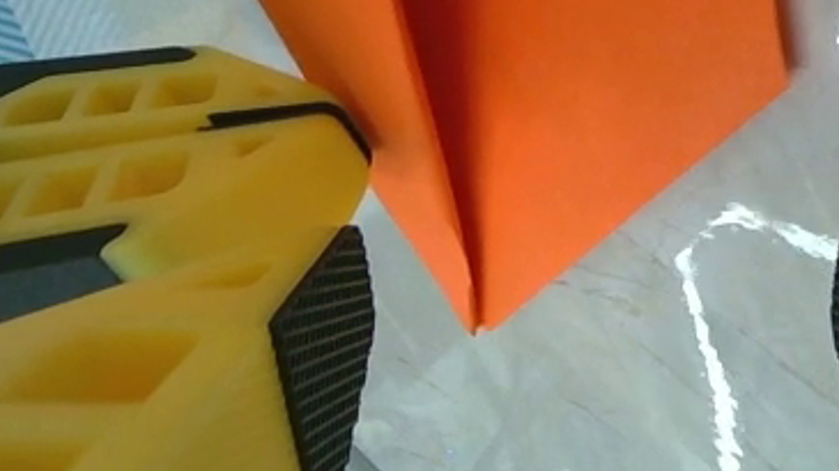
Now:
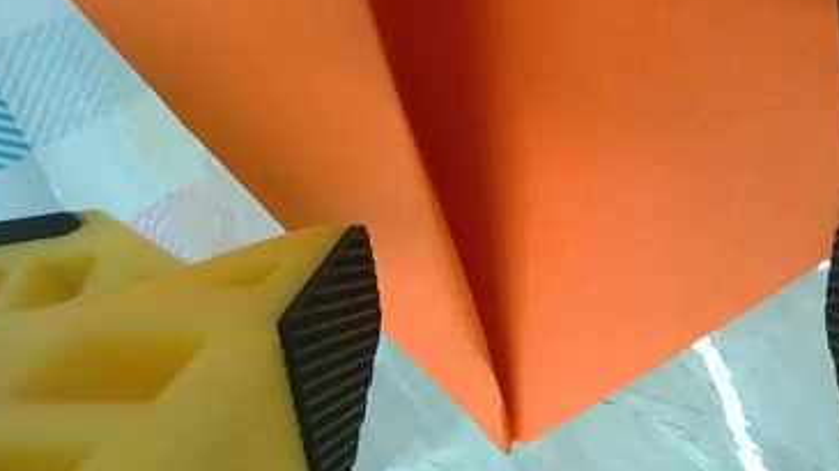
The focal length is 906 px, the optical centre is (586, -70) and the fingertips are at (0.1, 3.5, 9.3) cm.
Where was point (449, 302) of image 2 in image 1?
[430, 177]
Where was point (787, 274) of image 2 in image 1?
[719, 133]
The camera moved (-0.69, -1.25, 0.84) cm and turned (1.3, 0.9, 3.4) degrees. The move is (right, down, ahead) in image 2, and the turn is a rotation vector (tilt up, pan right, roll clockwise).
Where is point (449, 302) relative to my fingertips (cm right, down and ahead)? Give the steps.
Match in image 1: (430, 177)
Lens distortion: small
Without the rotation = (430, 177) rotated by (-1.3, -0.9, -3.4) degrees = (430, 209)
Disparity in y = 209 - 302 = -93 px
Pixels from centre = 209 - (-70) = 279 px
Depth = (focal length * move down - pixels from centre * move ahead) / disparity = (906 * (-1.25) - 279 * 0.84) / (-93) = (-1132.5 - 234.36) / (-93) = -1366.86 / (-93) = 14.7 cm
Right of the camera = (x - centre x) * depth / focal length = (449 - 586) * 14.7 / 906 = -2.2 cm
Down from the camera = (y - centre y) * depth / focal length = (302 - (-70)) * 14.7 / 906 = 6.0 cm
From the fingertips = (right, down, depth) - fingertips = (-2.2, 6.0, 14.7) - (0.1, 3.5, 9.3) = (-2.3, 2.5, 5.4) cm
Between the fingers? no
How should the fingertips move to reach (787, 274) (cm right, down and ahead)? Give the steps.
Match in image 1: (719, 133)
Lens distortion: small
Without the rotation = (719, 133) rotated by (-1.3, -0.9, -3.4) degrees = (718, 146)
Disparity in y = 146 - 274 = -128 px
Pixels from centre = 146 - (-70) = 216 px
Depth = (focal length * move down - pixels from centre * move ahead) / disparity = (906 * (-1.25) - 216 * 0.84) / (-128) = (-1132.5 - 181.44) / (-128) = -1313.94 / (-128) = 10.3 cm
Right of the camera = (x - centre x) * depth / focal length = (787 - 586) * 10.3 / 906 = 2.3 cm
Down from the camera = (y - centre y) * depth / focal length = (274 - (-70)) * 10.3 / 906 = 3.9 cm
From the fingertips = (right, down, depth) - fingertips = (2.3, 3.9, 10.3) - (0.1, 3.5, 9.3) = (2.2, 0.4, 1.0) cm
Between the fingers? maybe
